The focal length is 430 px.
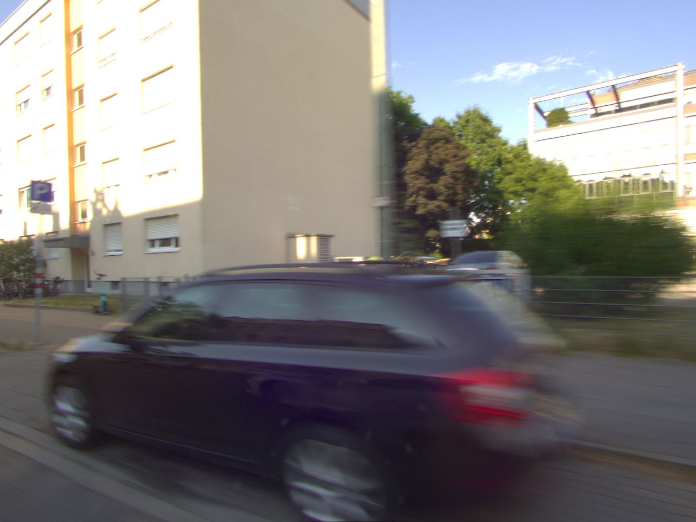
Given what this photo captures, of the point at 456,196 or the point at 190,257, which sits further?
the point at 456,196

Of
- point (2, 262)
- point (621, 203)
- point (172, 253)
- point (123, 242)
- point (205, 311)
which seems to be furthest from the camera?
point (2, 262)

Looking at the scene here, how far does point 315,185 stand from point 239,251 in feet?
18.5

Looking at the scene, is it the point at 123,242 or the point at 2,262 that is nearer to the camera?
the point at 123,242

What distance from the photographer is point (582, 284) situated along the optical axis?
25.4ft

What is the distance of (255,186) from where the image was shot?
17.6 metres

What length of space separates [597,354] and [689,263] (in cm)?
289

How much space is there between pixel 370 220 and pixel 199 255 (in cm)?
1148

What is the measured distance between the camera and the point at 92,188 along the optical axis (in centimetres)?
2040

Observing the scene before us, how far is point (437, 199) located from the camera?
92.8 feet

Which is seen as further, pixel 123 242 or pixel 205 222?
pixel 123 242

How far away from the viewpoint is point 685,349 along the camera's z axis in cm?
601

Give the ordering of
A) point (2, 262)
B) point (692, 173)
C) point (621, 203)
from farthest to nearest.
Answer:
point (692, 173)
point (2, 262)
point (621, 203)

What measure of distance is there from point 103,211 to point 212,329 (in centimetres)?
2009

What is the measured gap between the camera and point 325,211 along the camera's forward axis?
21333mm

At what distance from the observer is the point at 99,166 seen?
65.6 feet

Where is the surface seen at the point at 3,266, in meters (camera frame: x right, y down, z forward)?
(-17.73, 0.25, 21.93)

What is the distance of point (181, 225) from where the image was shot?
1626 centimetres

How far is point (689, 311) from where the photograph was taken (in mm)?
8655

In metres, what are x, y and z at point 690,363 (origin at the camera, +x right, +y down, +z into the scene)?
(4.71, 1.36, 5.87)

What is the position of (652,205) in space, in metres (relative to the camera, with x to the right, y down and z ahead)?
(5.53, -0.96, 7.80)

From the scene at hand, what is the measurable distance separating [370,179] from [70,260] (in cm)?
1642

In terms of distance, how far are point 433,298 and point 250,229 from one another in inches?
623
